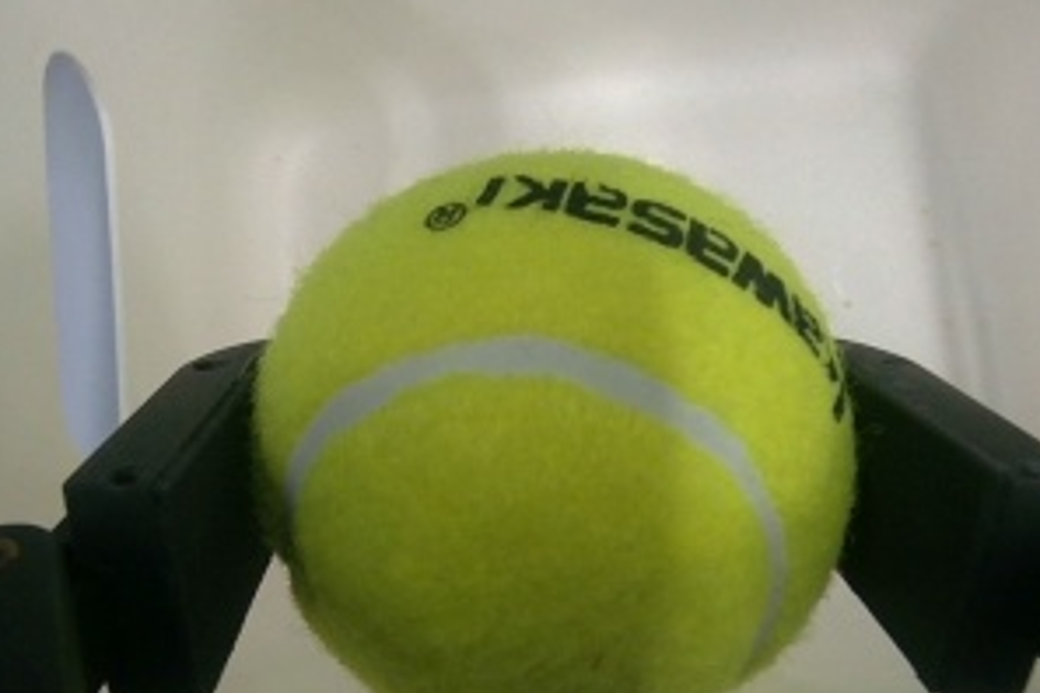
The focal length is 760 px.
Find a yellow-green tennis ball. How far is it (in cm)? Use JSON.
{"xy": [555, 421], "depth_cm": 6.9}
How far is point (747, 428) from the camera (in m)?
0.072
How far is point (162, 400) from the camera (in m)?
0.087
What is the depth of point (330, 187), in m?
0.248
